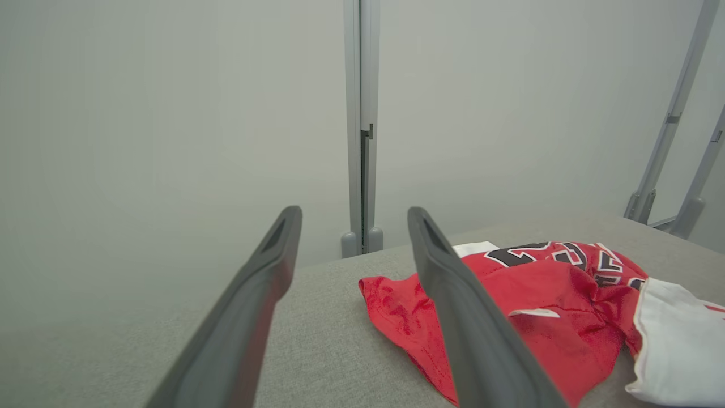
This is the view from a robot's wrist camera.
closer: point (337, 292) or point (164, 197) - Point (337, 292).
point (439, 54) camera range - 22.9 in.
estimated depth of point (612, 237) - 16.9 in.
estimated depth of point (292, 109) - 21.1 in.
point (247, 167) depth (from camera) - 21.6 in.
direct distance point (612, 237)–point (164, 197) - 30.8 in.
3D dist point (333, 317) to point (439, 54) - 21.9 in.
